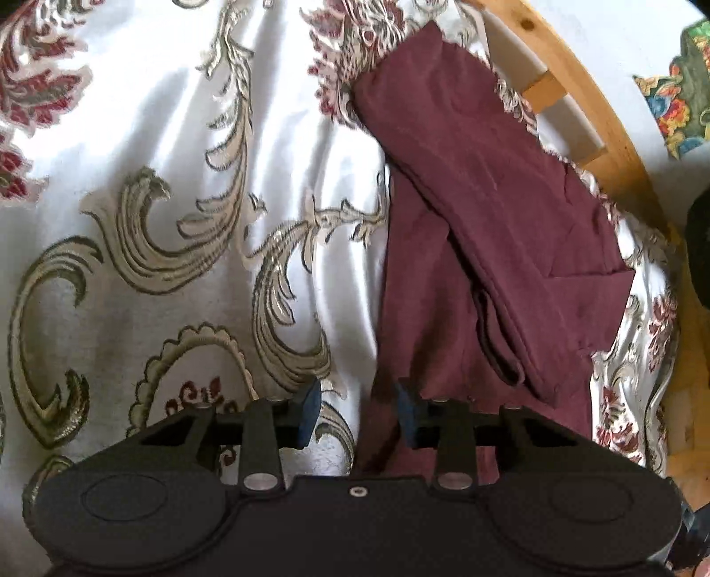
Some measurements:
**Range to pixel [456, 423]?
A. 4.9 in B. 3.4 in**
B

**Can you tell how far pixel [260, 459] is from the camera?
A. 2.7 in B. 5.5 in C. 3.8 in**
A

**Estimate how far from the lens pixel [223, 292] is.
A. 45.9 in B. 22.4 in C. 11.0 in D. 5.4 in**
D

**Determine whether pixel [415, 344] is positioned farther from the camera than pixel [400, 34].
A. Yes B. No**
B

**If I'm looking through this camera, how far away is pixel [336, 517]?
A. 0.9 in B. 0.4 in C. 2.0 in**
C

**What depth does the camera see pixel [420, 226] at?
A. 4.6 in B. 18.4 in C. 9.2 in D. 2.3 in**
C

